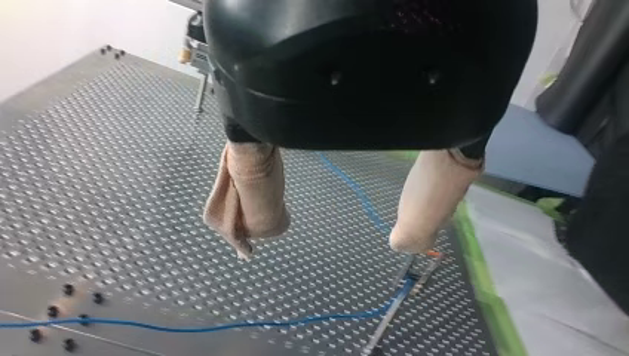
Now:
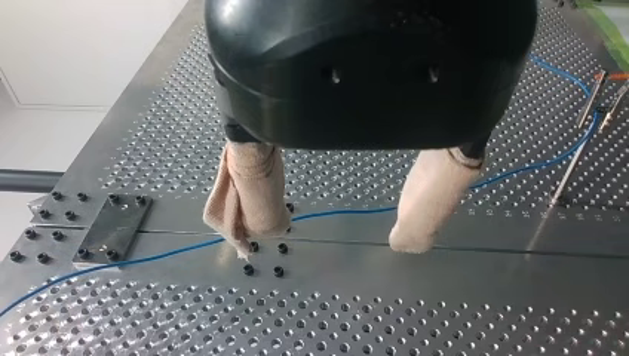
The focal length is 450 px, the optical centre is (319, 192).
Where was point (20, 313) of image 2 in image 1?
out of view
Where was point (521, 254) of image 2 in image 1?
out of view
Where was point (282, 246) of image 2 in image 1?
[69, 342]
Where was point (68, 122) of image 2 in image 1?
out of view
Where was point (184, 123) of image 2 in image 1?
[24, 174]
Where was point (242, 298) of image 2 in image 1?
out of view
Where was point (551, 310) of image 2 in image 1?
out of view
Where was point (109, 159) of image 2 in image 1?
out of view
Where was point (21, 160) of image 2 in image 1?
out of view
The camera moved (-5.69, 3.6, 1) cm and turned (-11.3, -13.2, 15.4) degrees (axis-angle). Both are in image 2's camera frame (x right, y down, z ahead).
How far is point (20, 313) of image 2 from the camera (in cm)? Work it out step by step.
Match in image 1: out of view, so can't triangulate
Estimated depth ≈ 41.7 cm
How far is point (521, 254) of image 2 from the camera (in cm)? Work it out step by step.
Match in image 1: out of view, so can't triangulate
Estimated depth ≈ 46.8 cm
